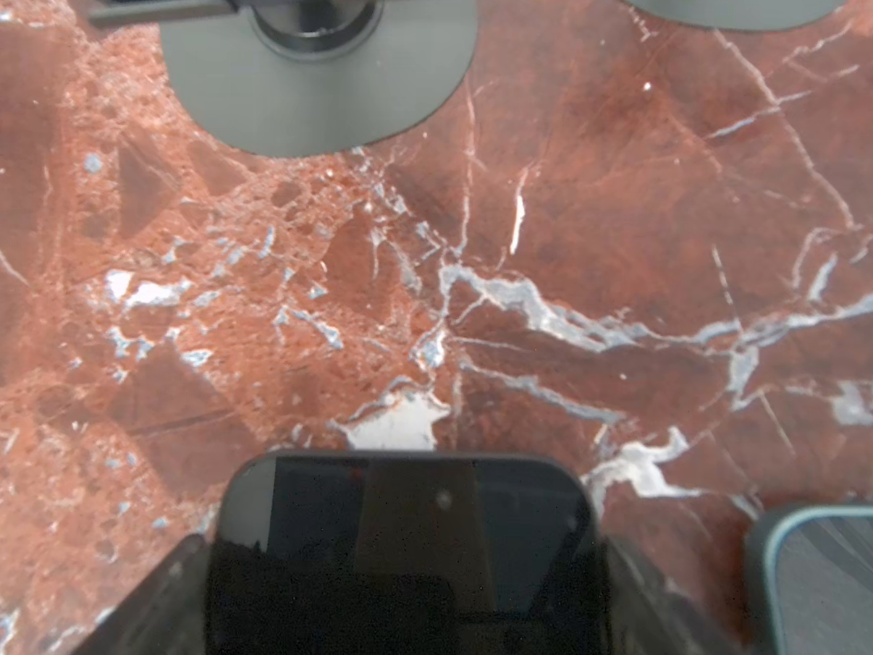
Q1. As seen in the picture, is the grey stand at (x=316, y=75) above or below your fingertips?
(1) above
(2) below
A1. 1

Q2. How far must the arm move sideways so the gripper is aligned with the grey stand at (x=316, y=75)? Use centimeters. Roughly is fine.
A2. left 2 cm

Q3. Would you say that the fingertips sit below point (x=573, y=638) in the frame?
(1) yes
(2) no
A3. 2

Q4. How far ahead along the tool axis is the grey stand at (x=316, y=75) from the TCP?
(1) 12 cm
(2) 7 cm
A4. 2

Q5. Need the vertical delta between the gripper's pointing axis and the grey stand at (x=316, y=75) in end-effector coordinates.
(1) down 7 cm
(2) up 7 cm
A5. 2

